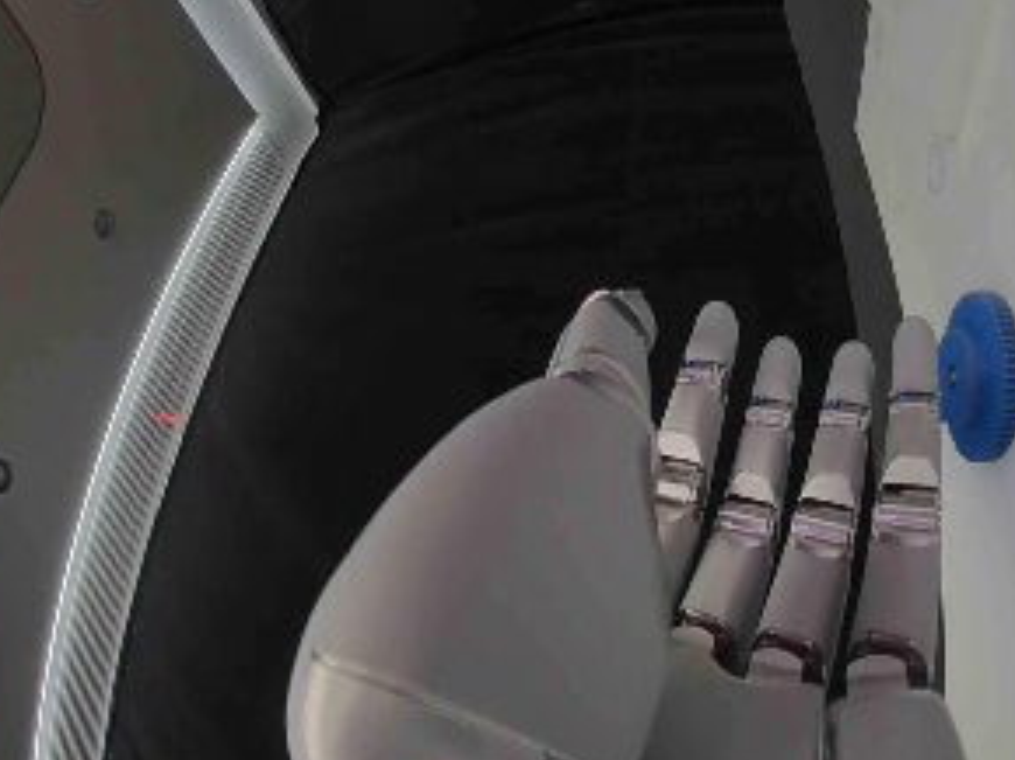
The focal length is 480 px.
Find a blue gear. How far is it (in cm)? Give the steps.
Pixel: (981, 358)
Endpoints: (981, 292), (981, 460)
Apparent size = 460 − 292 = 168 px
Real size ≈ 5.1 cm
Distance = focal length × real size / apparent size = 480 × 5.1 / 168 = 14.6 cm
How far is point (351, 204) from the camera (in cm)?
129.7
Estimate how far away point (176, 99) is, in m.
1.11
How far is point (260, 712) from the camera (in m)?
0.78
